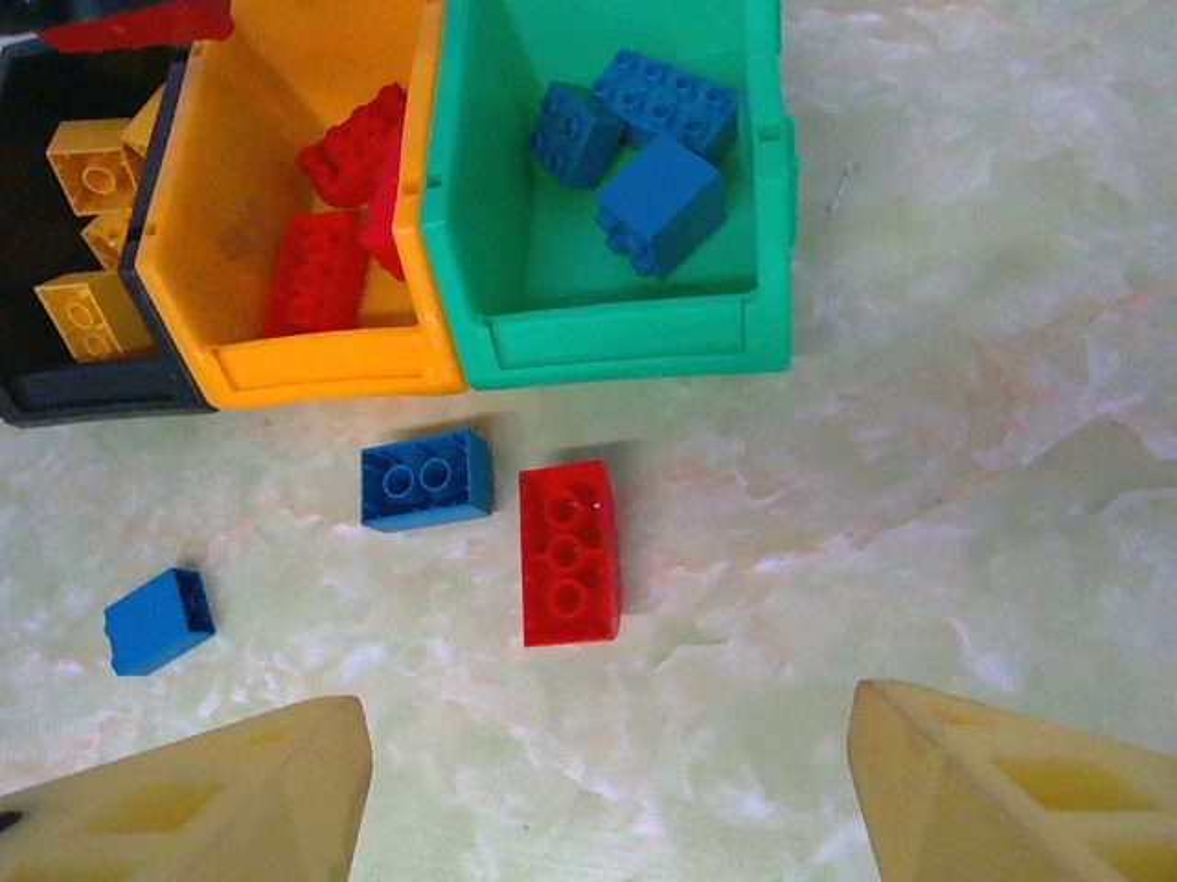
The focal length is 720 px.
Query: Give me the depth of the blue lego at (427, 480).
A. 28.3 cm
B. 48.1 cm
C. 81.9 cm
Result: A
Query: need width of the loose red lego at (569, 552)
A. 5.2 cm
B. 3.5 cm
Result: B
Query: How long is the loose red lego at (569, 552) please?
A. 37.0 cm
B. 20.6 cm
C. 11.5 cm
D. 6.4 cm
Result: D
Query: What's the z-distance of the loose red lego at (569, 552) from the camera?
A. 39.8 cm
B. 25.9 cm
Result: B
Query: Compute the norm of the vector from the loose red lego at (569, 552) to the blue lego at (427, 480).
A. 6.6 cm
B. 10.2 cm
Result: A
